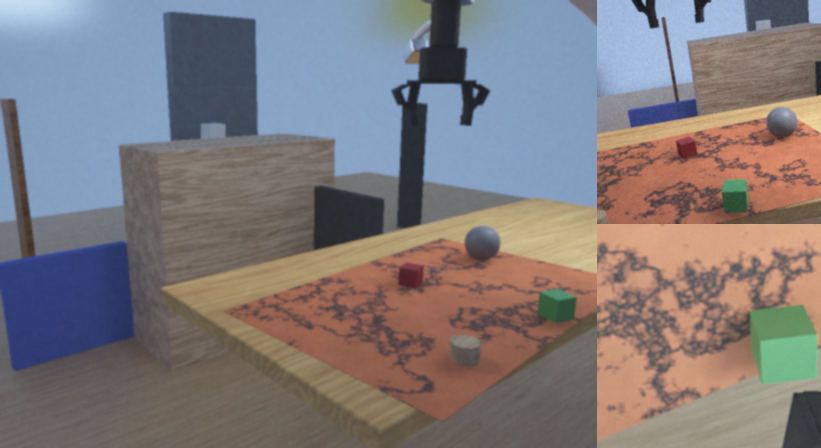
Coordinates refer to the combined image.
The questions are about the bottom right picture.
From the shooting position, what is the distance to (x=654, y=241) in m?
0.412

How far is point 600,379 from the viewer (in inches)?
18.49

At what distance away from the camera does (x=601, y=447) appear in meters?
1.581

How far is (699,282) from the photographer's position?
17.07 inches

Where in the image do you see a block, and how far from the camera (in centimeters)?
(783, 344), 42.7 centimeters

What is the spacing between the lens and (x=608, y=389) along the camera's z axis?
47.6cm

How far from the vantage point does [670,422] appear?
5.121 ft
